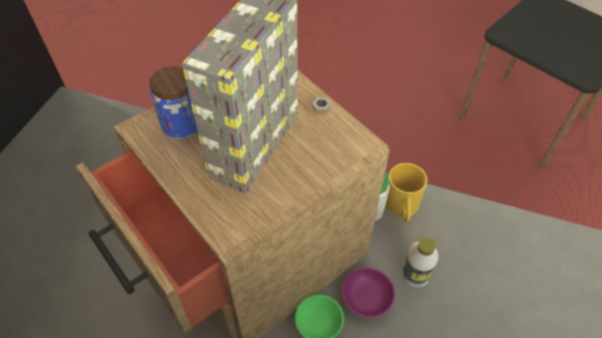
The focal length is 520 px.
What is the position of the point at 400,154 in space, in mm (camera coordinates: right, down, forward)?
(407, -58, 2137)

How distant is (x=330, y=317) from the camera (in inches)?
37.57

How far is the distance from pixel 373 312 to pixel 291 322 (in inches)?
5.95

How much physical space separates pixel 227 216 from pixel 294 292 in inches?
10.22

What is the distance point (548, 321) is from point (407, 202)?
329 mm

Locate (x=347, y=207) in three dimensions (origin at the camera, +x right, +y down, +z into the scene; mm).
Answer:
(73, 60, 816)

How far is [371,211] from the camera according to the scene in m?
0.896

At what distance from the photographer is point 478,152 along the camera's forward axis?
7.043 ft

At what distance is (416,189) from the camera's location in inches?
43.51

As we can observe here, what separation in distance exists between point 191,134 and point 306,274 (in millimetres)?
305

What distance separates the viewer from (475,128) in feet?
7.297

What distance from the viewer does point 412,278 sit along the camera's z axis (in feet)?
3.182

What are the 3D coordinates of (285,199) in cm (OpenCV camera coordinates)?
(-2.1, 4.2, 72.6)

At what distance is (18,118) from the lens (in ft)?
3.978

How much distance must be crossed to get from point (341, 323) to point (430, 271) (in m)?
0.185

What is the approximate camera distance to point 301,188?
0.737 meters

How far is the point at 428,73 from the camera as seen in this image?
2.433 m
